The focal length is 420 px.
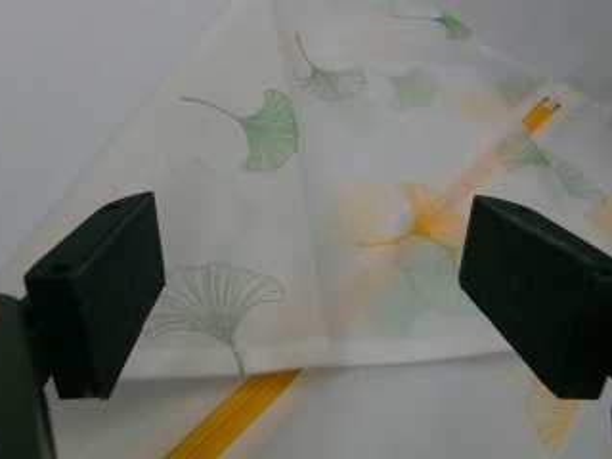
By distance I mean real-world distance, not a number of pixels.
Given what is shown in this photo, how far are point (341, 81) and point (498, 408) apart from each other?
0.658 ft

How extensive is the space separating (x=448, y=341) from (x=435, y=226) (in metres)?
0.059

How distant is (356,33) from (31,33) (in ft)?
0.744

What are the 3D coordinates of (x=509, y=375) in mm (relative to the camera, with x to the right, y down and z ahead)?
(84, 61, 176)

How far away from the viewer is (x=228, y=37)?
0.868 feet

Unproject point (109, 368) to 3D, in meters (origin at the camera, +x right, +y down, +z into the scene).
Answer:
(-0.037, 0.027, 0.077)

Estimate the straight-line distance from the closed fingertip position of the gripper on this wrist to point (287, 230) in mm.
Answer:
82

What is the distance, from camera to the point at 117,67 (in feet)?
0.857

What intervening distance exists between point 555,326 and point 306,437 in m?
0.101

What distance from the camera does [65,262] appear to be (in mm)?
71

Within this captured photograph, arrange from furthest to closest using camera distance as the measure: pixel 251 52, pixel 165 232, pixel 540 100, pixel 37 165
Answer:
pixel 540 100, pixel 251 52, pixel 37 165, pixel 165 232

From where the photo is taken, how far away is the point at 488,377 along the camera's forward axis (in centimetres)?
17.4

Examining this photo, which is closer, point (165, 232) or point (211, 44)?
point (165, 232)

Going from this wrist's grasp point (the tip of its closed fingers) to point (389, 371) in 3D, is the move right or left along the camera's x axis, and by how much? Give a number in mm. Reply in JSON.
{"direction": "right", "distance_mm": 34}

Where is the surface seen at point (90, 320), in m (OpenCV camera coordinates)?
(-0.038, 0.016, 0.071)

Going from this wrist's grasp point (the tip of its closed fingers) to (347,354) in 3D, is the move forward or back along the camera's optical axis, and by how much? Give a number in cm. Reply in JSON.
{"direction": "forward", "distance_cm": 5.9}

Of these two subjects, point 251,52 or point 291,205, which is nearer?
point 291,205

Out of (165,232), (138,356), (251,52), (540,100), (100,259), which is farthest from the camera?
(540,100)

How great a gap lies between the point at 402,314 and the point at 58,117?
0.213m

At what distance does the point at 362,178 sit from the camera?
22.2 centimetres

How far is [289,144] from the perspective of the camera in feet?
0.697

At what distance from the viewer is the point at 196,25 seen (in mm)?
301

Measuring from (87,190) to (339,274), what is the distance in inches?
5.01

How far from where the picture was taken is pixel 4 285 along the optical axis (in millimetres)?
165

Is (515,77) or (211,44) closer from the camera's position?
(211,44)

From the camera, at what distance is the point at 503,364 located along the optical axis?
0.585ft

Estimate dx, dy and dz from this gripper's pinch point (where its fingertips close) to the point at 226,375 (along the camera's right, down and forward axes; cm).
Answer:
(-3.0, 6.0, 4.9)
